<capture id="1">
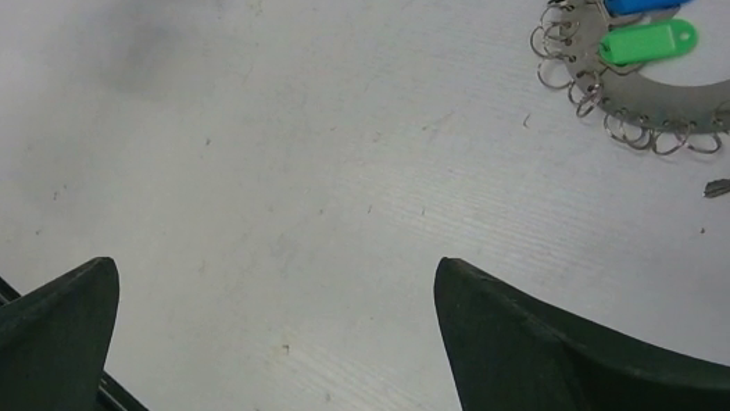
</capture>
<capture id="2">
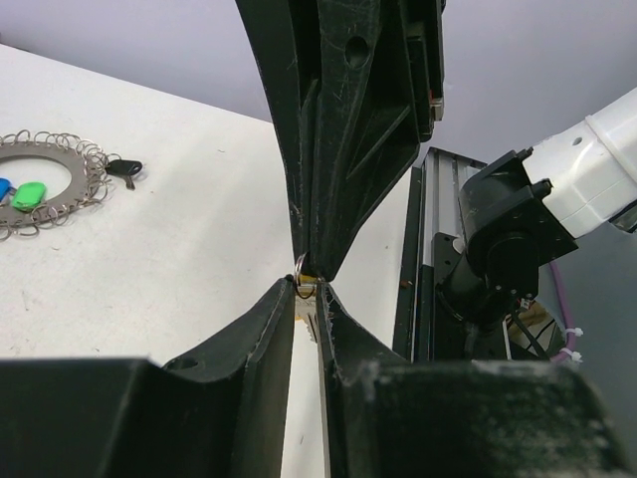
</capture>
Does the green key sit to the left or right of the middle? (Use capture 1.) Right.
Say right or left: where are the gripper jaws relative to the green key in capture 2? Right.
